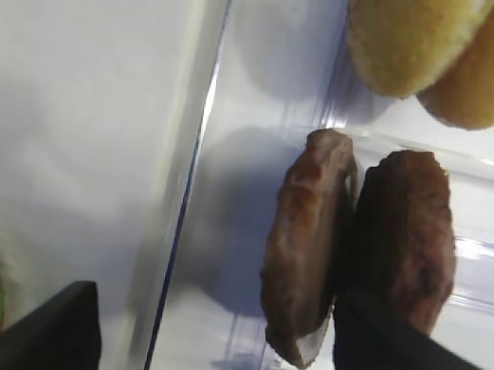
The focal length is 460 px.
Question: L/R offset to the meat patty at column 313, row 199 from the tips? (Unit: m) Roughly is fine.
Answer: 0.03 m right

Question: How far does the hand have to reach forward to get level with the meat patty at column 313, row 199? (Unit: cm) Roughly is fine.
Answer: 4 cm

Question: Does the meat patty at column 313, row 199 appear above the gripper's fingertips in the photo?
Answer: yes

